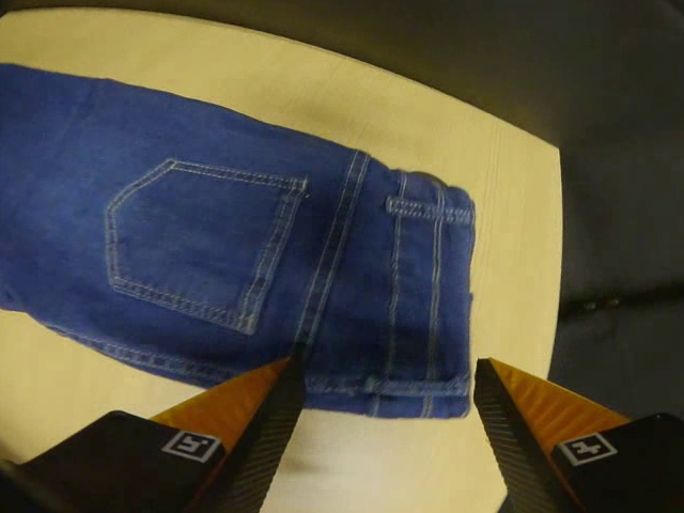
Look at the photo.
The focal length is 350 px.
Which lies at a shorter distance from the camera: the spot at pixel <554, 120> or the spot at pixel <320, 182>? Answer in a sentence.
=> Of the spot at pixel <554, 120> and the spot at pixel <320, 182>, the shallower in depth is the spot at pixel <320, 182>.
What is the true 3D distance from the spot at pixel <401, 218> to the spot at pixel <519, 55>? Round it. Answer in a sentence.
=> The actual distance between the spot at pixel <401, 218> and the spot at pixel <519, 55> is close to 7 inches.
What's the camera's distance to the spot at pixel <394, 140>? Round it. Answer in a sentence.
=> In this image, the depth of the spot at pixel <394, 140> is roughly 11 inches.
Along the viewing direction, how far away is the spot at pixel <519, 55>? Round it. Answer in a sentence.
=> The spot at pixel <519, 55> sits 8 inches from the camera.
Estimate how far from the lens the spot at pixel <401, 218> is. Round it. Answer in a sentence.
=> The spot at pixel <401, 218> is at a depth of 9 inches.
